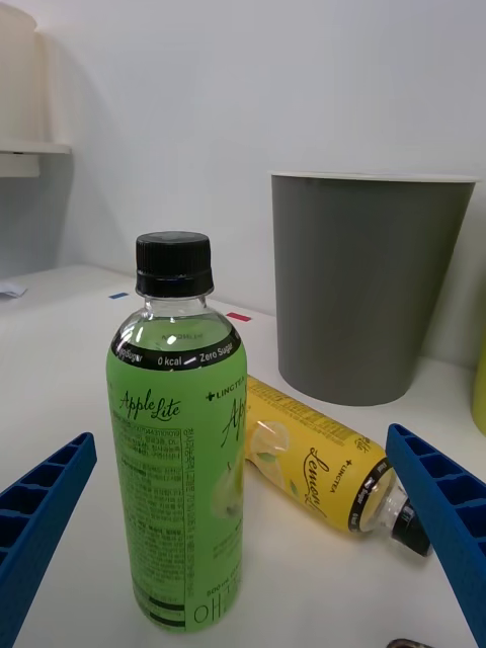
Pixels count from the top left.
Query: If you subtract the horizontal image position of the yellow-labelled bottle near column 343, row 478 from that of the green-labelled plastic bottle near column 177, row 383, measured from the left edge, is the result positive?
Result: No.
Query: A tight bounding box around the dark cap near column 161, row 264 must grow to also include the yellow-labelled bottle near column 343, row 478. Which side edge has to be pushed outward, the right or left one?
Result: Right.
Query: Where would you grab the dark cap near column 161, row 264, its right or left side, to pull it out toward the nearest side edge of the image?
Result: Left.
Query: Pushed sideways the short way to the frame's border, which border does the gray bin near column 358, row 285 hit, right or left?
Result: Right.
